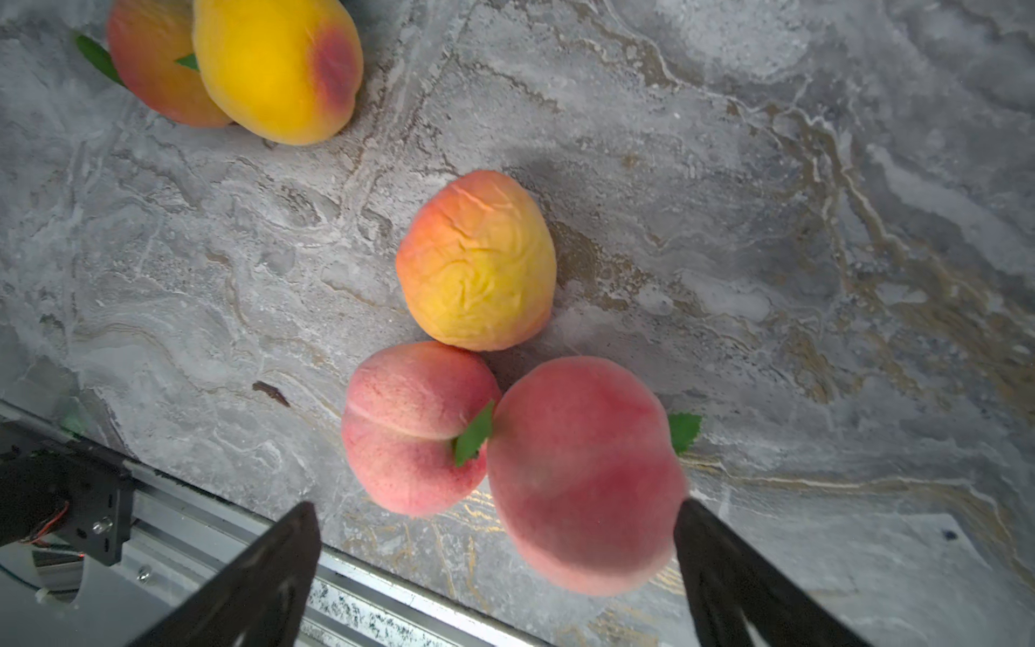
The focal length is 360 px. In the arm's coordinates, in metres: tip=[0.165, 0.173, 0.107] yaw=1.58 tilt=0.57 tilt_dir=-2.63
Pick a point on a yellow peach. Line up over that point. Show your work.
Yellow peach: at (476, 263)
Going straight down, the gripper lands at: (527, 482)
Gap right in the image ≈ -0.022 m
Gap up in the image ≈ 0.070 m
Image right, in the arm's axes = (cos(yaw), sin(yaw)) = (cos(1.58), sin(1.58)) = (-0.009, 1.000)
Image up, in the arm's axes = (-sin(yaw), cos(yaw)) = (-1.000, -0.009)
Move = gap right · image right + gap up · image up = -0.022 · (-0.009, 1.000) + 0.070 · (-1.000, -0.009) = (-0.070, -0.023) m
New position = tip + move = (0.165, 0.173) + (-0.070, -0.023) = (0.095, 0.150) m
Distance to move = √((-0.070)² + (-0.023)²) = 0.074 m
Lined up to begin with (within 0.02 m)? 0.074 ≥ 0.02, so no
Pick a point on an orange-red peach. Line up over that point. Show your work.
Orange-red peach: at (587, 481)
Going straight down, the gripper lands at: (527, 482)
Gap right in the image ≈ 0.019 m
Gap up in the image ≈ 0.004 m
Image right, in the arm's axes = (cos(yaw), sin(yaw)) = (cos(1.58), sin(1.58)) = (-0.009, 1.000)
Image up, in the arm's axes = (-sin(yaw), cos(yaw)) = (-1.000, -0.009)
Move = gap right · image right + gap up · image up = 0.019 · (-0.009, 1.000) + 0.004 · (-1.000, -0.009) = (-0.004, 0.019) m
New position = tip + move = (0.165, 0.173) + (-0.004, 0.019) = (0.161, 0.192) m
Distance to move = √((-0.004)² + 0.019²) = 0.019 m
Lined up to begin with (within 0.02 m)? 0.019 < 0.02, so yes
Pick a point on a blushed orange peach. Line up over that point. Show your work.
Blushed orange peach: at (149, 25)
Going straight down, the gripper lands at: (527, 482)
Gap right in the image ≈ -0.220 m
Gap up in the image ≈ 0.203 m
Image right, in the arm's axes = (cos(yaw), sin(yaw)) = (cos(1.58), sin(1.58)) = (-0.009, 1.000)
Image up, in the arm's axes = (-sin(yaw), cos(yaw)) = (-1.000, -0.009)
Move = gap right · image right + gap up · image up = -0.220 · (-0.009, 1.000) + 0.203 · (-1.000, -0.009) = (-0.201, -0.222) m
New position = tip + move = (0.165, 0.173) + (-0.201, -0.222) = (-0.036, -0.049) m
Distance to move = √((-0.201)² + (-0.222)²) = 0.299 m
Lined up to begin with (within 0.02 m)? 0.299 ≥ 0.02, so no
